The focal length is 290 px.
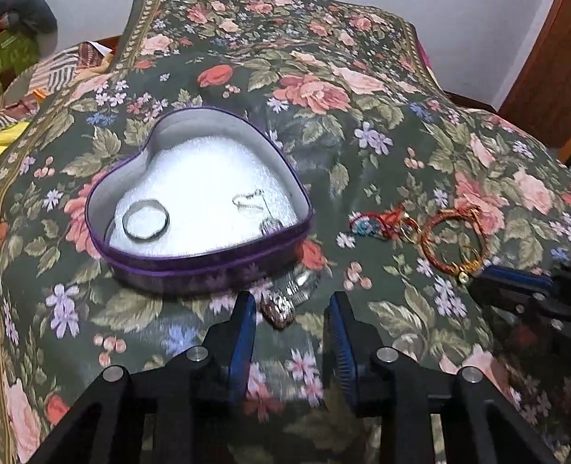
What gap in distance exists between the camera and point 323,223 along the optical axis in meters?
0.162

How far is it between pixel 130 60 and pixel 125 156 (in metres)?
0.309

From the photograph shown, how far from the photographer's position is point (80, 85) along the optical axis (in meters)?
0.201

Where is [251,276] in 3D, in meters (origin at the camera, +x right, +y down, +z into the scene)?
(-0.016, 0.020, 0.129)

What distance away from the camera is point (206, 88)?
0.616 feet

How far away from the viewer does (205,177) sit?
0.134 meters

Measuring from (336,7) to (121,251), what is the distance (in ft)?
2.417

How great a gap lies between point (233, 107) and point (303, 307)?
0.453ft

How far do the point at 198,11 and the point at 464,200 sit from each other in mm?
559

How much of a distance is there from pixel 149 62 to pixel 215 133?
144 mm

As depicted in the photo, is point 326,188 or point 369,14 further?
point 369,14

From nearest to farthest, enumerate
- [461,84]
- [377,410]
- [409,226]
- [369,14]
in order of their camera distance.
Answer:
[377,410], [409,226], [369,14], [461,84]

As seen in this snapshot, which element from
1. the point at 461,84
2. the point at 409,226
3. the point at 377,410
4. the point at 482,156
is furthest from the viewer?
the point at 461,84

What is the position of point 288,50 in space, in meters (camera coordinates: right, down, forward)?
(0.002, -0.175, 0.236)

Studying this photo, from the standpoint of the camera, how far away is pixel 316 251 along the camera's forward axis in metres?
0.147

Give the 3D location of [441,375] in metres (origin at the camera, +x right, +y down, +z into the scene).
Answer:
(0.046, 0.043, 0.069)

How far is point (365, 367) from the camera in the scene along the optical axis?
74mm

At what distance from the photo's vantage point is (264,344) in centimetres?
11.4

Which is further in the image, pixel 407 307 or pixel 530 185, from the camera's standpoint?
pixel 530 185

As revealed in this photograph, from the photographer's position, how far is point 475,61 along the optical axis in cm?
136.1

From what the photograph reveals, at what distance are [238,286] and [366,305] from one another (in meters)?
0.062

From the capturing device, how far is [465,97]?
5.385 feet
